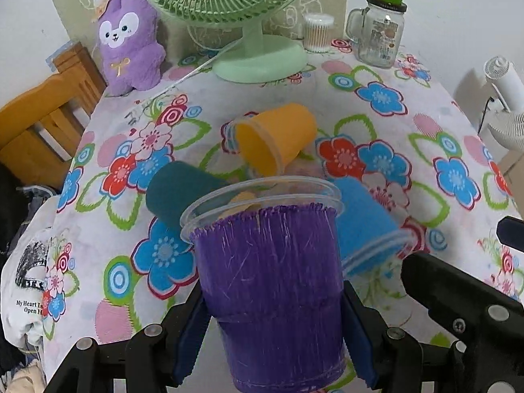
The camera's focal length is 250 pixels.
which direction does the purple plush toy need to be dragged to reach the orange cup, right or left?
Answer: right
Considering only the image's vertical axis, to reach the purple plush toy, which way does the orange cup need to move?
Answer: up
